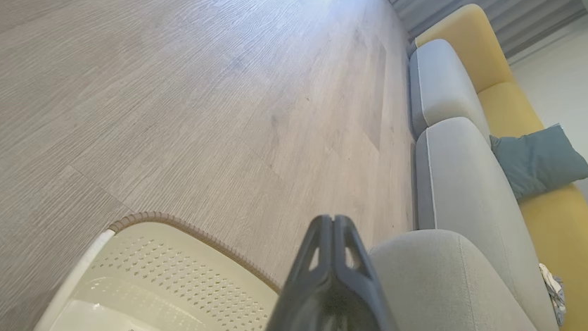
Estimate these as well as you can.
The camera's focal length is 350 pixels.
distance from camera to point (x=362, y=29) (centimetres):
207
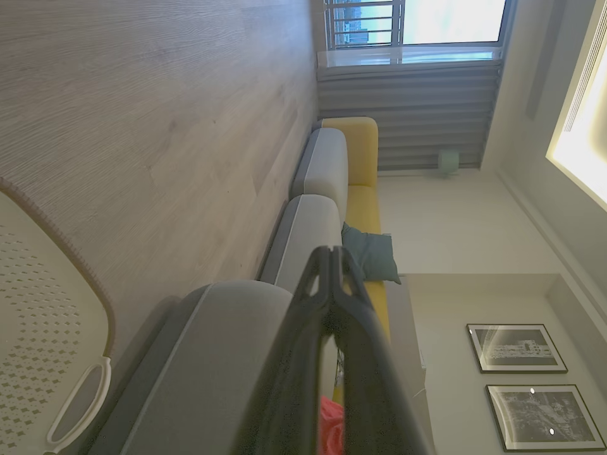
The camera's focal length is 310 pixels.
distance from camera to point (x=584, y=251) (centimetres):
224
